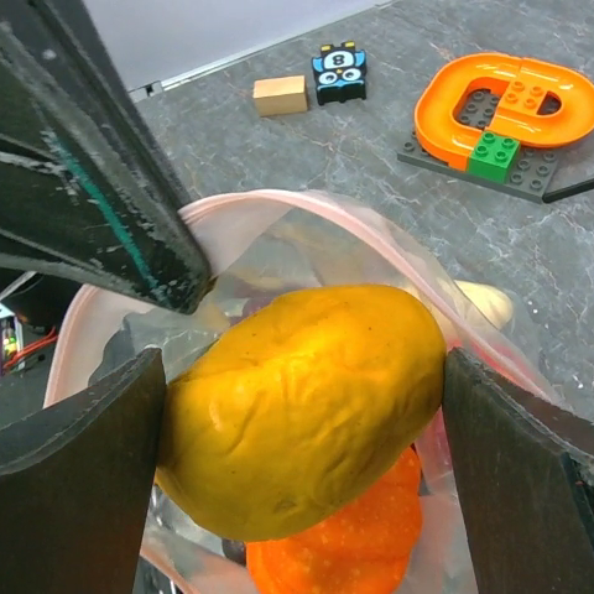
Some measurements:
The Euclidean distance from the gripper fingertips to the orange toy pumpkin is 6.9 cm.
